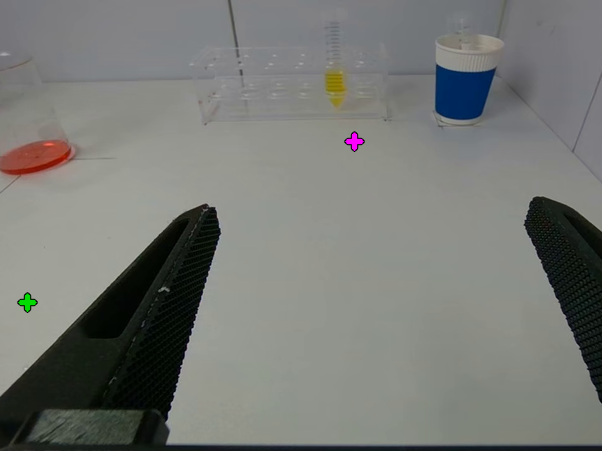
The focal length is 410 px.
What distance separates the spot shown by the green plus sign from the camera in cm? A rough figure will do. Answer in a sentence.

The spot shown by the green plus sign is at a depth of 31 cm.

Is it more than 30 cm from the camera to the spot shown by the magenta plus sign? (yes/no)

yes

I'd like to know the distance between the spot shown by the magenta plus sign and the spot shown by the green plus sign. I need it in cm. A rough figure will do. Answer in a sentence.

The straight-line distance between the spot shown by the magenta plus sign and the spot shown by the green plus sign is 34 cm.

